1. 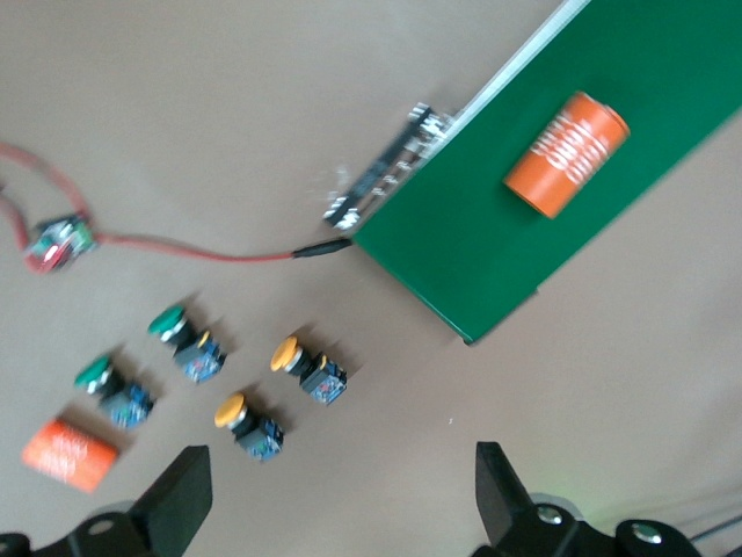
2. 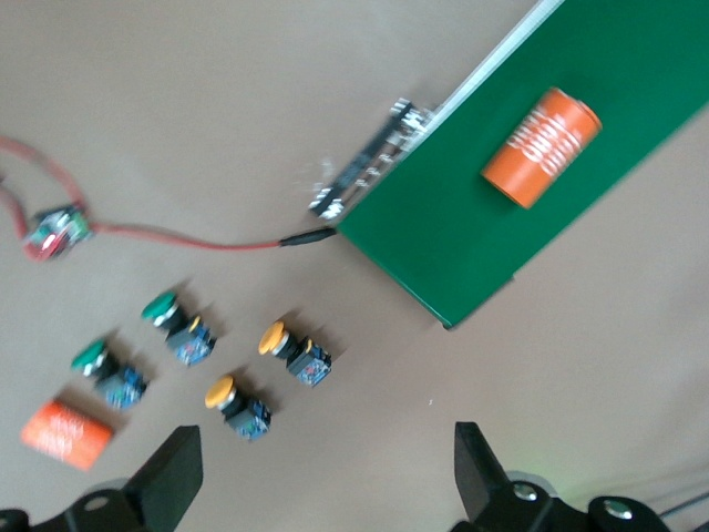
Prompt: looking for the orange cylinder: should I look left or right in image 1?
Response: right

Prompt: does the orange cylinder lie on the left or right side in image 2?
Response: right

